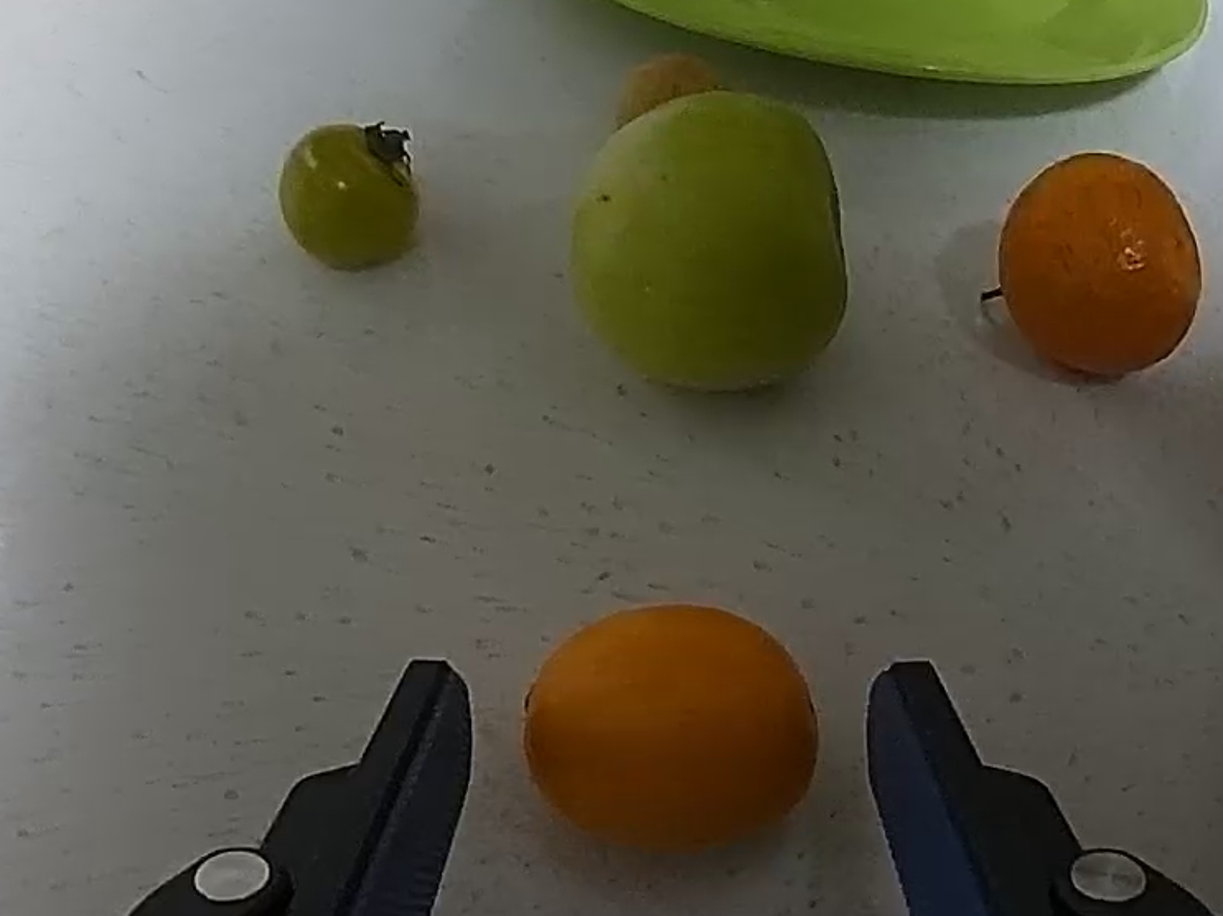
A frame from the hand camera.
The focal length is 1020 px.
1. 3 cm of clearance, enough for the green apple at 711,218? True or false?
false
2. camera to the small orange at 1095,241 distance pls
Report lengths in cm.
16.5
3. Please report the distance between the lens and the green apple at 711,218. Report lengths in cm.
15.0
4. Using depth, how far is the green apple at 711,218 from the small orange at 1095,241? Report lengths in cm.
7.0
